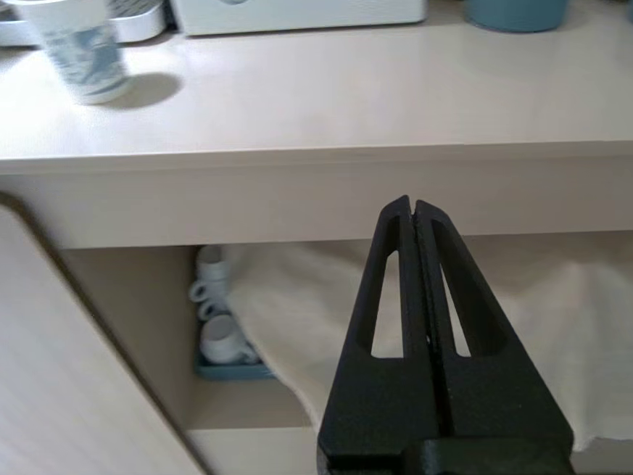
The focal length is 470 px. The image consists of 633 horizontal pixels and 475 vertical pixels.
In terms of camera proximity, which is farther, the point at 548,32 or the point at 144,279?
the point at 144,279

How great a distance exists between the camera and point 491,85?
16.36 inches

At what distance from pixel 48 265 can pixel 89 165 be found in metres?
0.131

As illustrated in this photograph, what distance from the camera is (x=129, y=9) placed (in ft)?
1.831

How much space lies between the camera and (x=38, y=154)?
0.396m

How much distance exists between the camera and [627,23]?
0.497 meters

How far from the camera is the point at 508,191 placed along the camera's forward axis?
377 millimetres

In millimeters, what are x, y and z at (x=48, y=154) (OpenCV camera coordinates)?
(-207, -65, 395)

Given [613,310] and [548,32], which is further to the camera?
[613,310]

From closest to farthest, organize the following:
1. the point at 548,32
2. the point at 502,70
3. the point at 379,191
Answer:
the point at 379,191 < the point at 502,70 < the point at 548,32

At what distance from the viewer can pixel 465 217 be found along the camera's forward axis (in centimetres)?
40.0

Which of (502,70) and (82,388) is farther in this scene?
(82,388)

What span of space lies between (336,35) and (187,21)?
0.166 meters

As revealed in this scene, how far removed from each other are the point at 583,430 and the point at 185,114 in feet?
2.197

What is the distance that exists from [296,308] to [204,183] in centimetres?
33.4

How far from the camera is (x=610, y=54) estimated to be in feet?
1.458

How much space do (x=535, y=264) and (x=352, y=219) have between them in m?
0.346

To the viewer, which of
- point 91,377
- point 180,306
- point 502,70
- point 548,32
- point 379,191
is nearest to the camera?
point 379,191

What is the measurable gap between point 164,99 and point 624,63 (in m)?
0.442

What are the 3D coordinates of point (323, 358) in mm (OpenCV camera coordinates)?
(13, 179, 708)

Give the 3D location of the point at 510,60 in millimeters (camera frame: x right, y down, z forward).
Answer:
(195, -178, 451)

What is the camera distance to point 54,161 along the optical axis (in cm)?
39.3

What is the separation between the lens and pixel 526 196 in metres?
0.379
